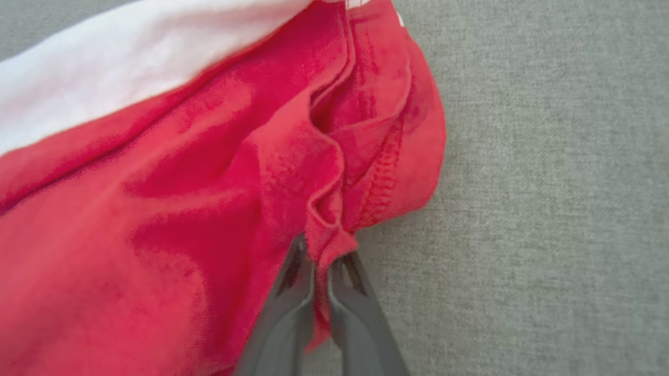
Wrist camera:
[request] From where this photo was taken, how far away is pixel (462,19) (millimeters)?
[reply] 137
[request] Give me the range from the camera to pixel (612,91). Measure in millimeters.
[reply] 114
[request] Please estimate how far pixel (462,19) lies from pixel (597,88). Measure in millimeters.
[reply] 54
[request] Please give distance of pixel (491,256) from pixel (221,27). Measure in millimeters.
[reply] 103
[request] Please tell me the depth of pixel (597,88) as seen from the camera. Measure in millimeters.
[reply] 115
